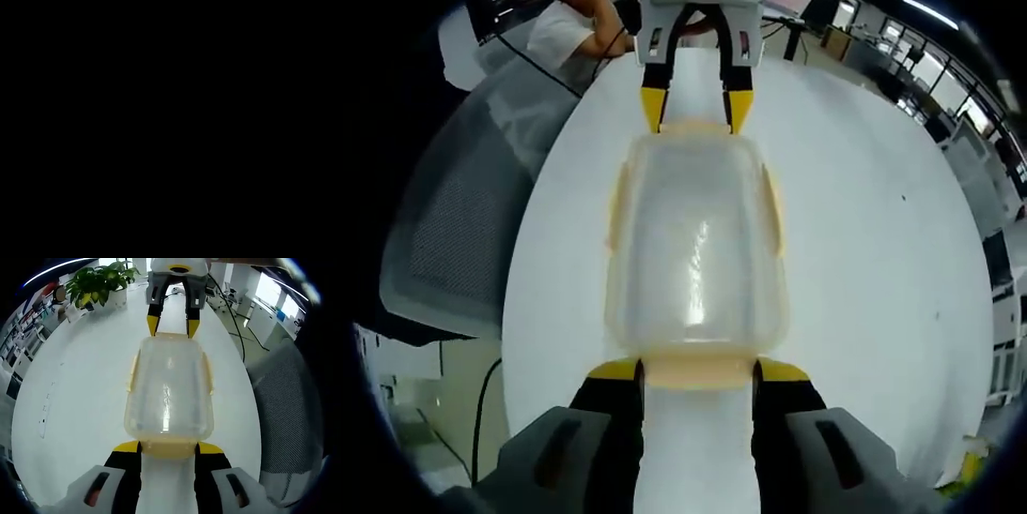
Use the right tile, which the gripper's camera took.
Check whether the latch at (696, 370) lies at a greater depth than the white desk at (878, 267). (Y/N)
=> N
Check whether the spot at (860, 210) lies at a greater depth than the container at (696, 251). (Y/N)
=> Y
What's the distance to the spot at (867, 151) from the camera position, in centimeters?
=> That's 28.9 centimeters.
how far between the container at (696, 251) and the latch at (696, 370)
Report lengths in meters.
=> I'd say 0.094 meters.
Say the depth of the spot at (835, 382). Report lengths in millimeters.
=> I'd estimate 173 millimeters.
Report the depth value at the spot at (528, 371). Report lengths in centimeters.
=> Its depth is about 17.1 centimeters.
